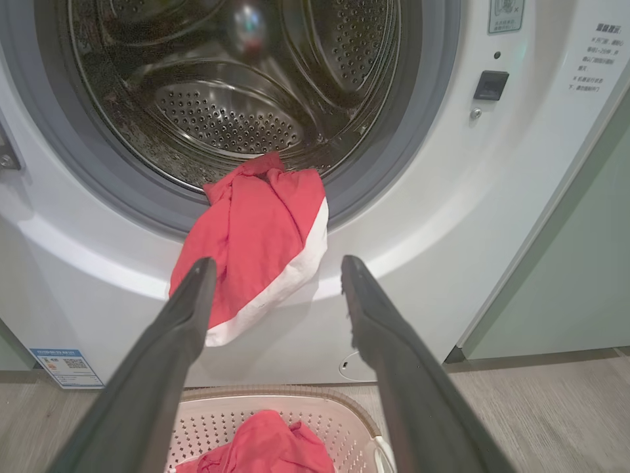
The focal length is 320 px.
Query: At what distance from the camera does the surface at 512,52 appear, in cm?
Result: 24.7 cm
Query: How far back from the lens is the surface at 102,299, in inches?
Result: 13.7 in
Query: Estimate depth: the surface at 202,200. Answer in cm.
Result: 36.5 cm
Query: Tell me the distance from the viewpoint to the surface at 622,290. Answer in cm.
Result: 46.1 cm
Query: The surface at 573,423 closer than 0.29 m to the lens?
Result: no
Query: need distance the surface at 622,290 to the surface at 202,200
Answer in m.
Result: 0.571 m
